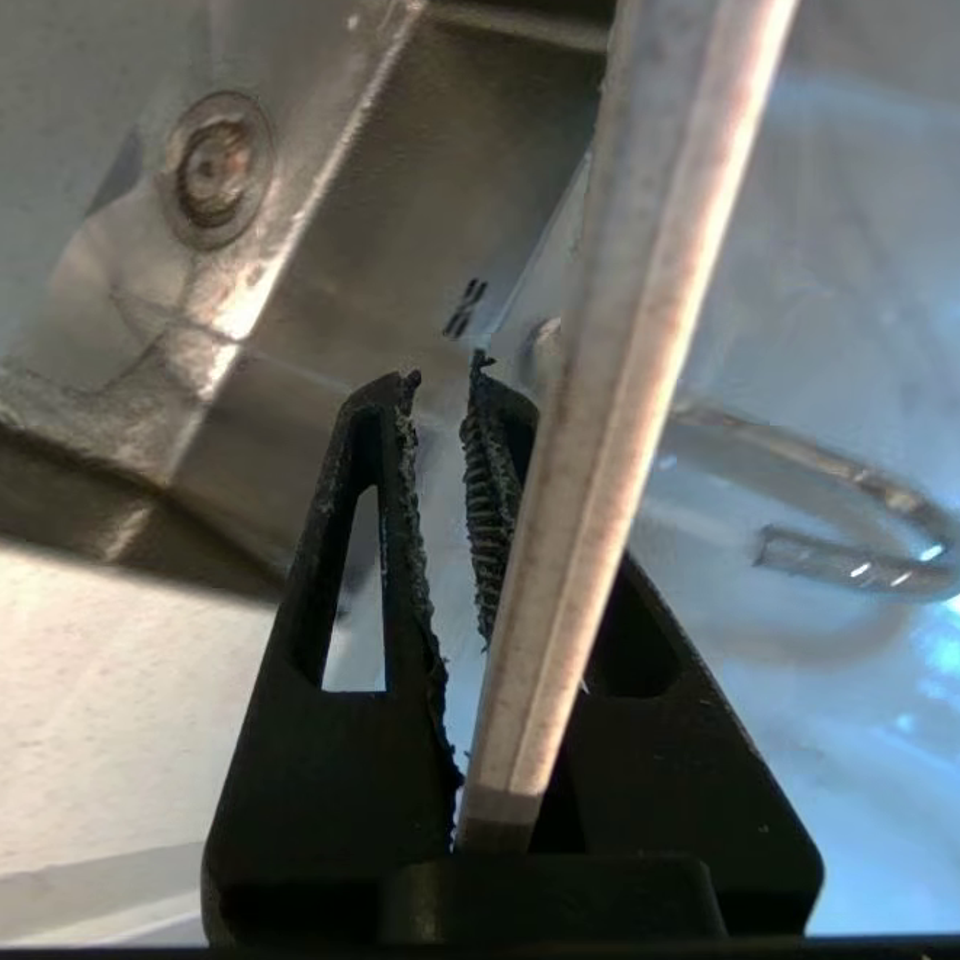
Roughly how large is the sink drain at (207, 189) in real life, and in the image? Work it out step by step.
Real size ≈ 11.4 cm
Edges: (190, 243), (240, 93)
Size in the image = √((240 − 190)² + (243 − 93)²) = 158 px
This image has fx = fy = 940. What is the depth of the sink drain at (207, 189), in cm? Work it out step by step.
Distance from the camera = focal length × real size / size in the image = 940 × 11.4 / 158 = 67.8 cm
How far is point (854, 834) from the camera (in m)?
0.619
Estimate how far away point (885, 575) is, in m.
0.472
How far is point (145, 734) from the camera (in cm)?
50.2
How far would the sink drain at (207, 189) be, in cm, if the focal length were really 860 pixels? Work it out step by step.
Distance from the camera = focal length × real size / size in the image = 860 × 11.4 / 158 = 62.1 cm
